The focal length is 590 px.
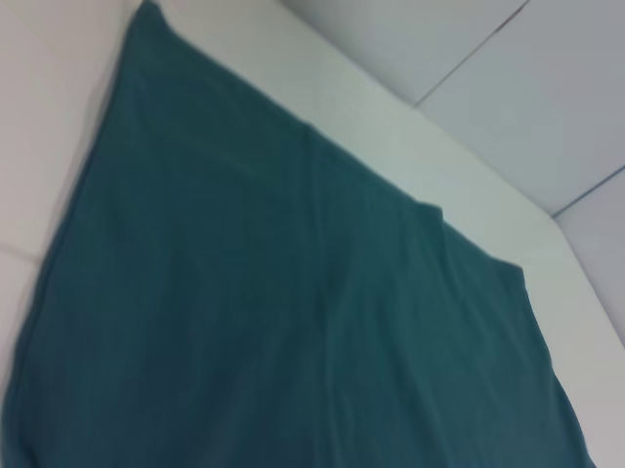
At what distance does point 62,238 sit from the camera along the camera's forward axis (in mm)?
298

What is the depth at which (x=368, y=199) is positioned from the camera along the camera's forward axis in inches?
22.60

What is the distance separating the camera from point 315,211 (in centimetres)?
49.1

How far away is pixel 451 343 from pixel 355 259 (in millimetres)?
114

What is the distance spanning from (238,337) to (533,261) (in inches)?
24.30

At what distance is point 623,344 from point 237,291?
2.470 ft

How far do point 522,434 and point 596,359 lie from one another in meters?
0.325

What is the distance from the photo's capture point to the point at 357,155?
63.3 cm

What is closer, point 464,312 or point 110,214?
point 110,214

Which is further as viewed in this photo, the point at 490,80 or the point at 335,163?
the point at 490,80

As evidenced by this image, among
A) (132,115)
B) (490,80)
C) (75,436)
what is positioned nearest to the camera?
(75,436)

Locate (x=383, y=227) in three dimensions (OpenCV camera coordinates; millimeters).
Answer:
(72, -10, 557)

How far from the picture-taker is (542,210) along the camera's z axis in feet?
3.520

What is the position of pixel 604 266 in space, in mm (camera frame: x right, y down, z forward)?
(488, 47, 986)

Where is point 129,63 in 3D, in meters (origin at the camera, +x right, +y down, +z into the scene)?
(-0.127, -0.126, 0.432)

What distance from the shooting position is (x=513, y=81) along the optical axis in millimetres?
892

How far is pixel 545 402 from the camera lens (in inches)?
22.22

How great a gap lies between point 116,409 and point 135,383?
0.017 m

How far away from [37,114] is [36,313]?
0.134m

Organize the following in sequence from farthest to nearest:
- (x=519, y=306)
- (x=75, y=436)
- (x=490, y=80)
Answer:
(x=490, y=80) > (x=519, y=306) > (x=75, y=436)

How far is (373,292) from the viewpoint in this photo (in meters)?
0.473

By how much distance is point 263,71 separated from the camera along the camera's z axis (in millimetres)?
602

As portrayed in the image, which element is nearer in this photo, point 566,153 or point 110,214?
point 110,214
